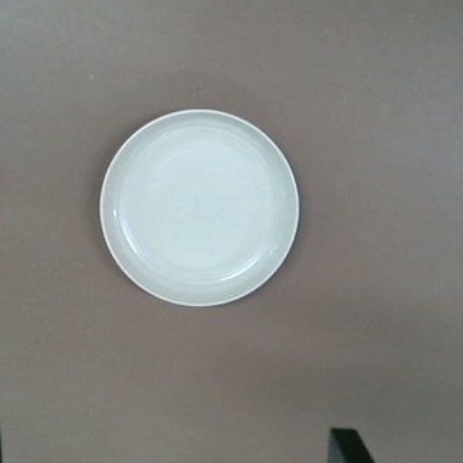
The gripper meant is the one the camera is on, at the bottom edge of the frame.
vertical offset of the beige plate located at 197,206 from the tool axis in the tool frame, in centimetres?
up by 4.5

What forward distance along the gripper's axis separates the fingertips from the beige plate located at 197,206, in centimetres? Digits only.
41.8

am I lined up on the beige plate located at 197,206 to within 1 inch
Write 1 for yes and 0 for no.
0

